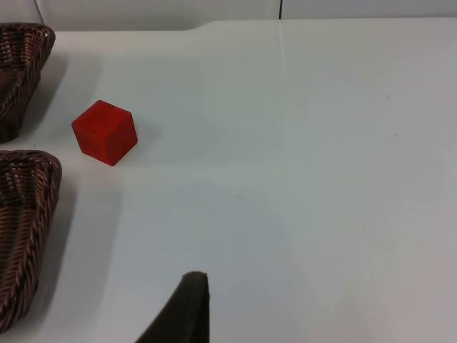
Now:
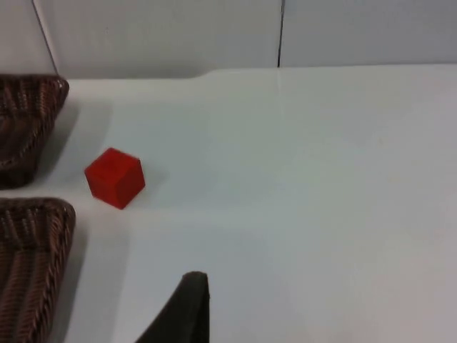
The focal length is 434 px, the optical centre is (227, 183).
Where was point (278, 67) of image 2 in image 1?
[279, 19]
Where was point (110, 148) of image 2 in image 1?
[99, 101]
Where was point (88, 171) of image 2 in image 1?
[75, 124]
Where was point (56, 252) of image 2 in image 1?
[41, 207]
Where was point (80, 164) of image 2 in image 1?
[68, 118]
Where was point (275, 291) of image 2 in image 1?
[275, 249]
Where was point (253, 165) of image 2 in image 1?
[252, 121]
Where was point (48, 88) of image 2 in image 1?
[32, 38]
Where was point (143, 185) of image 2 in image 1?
[136, 140]
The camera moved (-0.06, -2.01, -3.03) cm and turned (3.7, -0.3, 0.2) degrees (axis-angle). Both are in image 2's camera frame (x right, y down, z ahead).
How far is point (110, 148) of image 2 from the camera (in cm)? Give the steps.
In image 1: (99, 101)
Lens distortion: small
Without the rotation = (99, 101) rotated by (-3.7, 0.3, -0.2) degrees = (102, 130)
Parallax in y = 130 - 148 = -18 px
Pixels from centre = 130 - 183 = -53 px
Depth = (focal length * move down - pixels from centre * move ahead) / parallax = (434 * (-2.01) - (-53) * (-3.03)) / (-18) = (-872.34 - 160.59) / (-18) = -1032.93 / (-18) = 57.4 cm
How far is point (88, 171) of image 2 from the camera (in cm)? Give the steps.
In image 1: (75, 124)
Lens distortion: small
Without the rotation = (75, 124) rotated by (-3.7, 0.3, -0.2) degrees = (78, 153)
Parallax in y = 153 - 171 = -18 px
Pixels from centre = 153 - 183 = -30 px
Depth = (focal length * move down - pixels from centre * move ahead) / parallax = (434 * (-2.01) - (-30) * (-3.03)) / (-18) = (-872.34 - 90.9) / (-18) = -963.24 / (-18) = 53.5 cm
